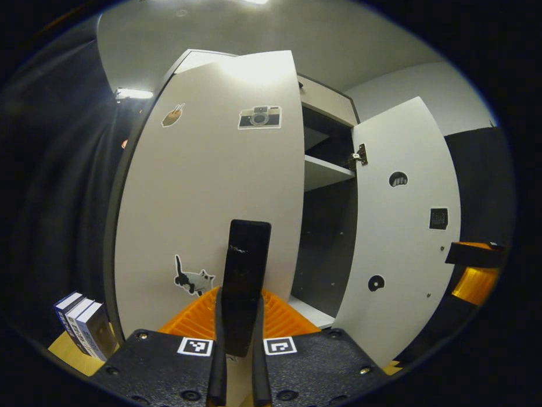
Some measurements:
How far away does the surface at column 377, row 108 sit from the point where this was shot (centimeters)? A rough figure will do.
129 cm.
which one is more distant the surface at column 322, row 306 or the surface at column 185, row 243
The surface at column 322, row 306.
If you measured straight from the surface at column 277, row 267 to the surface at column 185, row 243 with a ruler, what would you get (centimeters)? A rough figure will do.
9 cm.
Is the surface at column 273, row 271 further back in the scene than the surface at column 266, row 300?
Yes.
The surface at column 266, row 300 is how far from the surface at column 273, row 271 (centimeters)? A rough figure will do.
4 cm.
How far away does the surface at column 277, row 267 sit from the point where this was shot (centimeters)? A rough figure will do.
15 cm.
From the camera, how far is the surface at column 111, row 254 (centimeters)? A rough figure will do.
16 cm.
